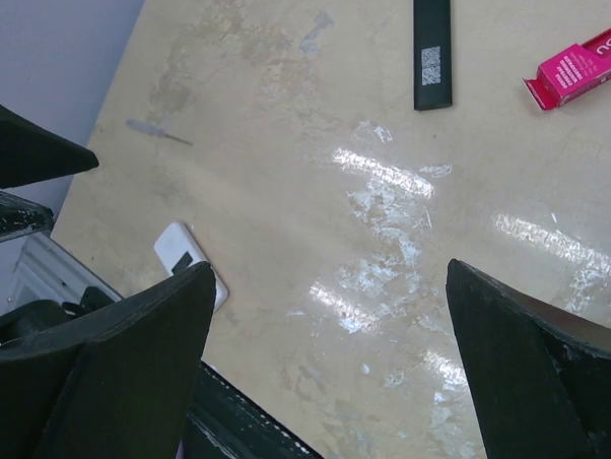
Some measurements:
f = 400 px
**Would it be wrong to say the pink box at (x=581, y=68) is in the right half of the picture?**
No

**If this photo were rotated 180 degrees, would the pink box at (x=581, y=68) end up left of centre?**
Yes

